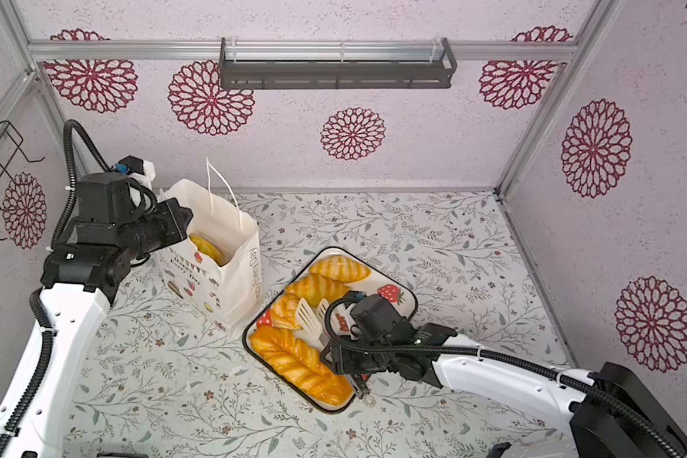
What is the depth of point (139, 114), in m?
1.09
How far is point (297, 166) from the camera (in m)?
1.23
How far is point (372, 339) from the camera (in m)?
0.69
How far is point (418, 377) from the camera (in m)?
0.62
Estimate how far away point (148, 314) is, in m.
1.00
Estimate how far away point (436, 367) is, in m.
0.59
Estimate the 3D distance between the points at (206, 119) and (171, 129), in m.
0.10
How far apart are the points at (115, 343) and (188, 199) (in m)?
0.35
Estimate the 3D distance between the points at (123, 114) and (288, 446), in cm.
84.9
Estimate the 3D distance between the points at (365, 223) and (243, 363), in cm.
49.7
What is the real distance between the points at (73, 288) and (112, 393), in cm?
48.5
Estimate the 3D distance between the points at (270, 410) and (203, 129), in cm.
69.6
